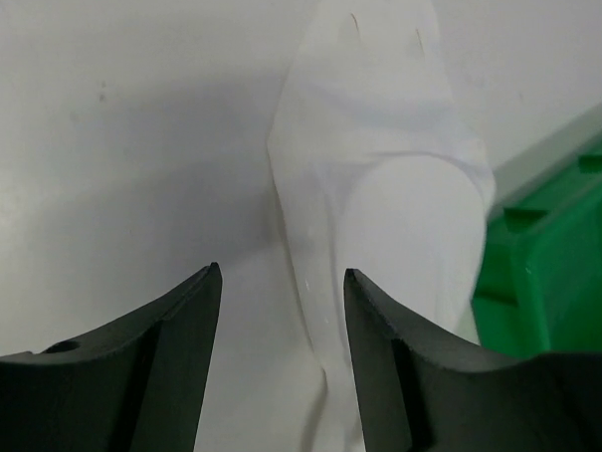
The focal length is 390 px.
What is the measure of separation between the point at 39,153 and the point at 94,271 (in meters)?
0.053

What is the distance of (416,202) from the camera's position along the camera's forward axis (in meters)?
0.270

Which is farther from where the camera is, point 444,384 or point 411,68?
point 411,68

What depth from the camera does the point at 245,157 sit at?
0.660 feet

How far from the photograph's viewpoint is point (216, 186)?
0.195 m

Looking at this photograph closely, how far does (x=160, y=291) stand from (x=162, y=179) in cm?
5.3

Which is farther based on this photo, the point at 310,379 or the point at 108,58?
the point at 310,379

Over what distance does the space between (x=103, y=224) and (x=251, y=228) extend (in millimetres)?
71

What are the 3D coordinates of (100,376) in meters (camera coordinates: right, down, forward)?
(-0.032, 0.024, 0.060)

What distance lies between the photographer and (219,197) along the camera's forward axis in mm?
196

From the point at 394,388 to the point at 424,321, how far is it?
23 mm

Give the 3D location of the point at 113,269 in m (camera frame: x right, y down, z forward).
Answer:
(-0.084, 0.019, 0.173)

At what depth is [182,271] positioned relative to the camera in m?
0.190

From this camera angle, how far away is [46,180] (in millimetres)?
157

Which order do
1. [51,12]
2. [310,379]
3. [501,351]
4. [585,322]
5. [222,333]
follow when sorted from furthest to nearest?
1. [585,322]
2. [501,351]
3. [310,379]
4. [222,333]
5. [51,12]

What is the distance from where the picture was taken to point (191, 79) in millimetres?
183

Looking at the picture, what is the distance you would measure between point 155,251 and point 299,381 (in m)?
0.116

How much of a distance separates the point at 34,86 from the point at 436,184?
0.786 feet

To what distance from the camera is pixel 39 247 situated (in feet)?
0.517

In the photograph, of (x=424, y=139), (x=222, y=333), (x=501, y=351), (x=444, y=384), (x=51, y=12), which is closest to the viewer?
(x=444, y=384)

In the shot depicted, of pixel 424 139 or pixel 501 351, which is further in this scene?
pixel 501 351

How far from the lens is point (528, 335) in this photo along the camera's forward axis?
264mm

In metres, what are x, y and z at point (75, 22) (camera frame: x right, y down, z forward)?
(-0.092, -0.083, 0.157)
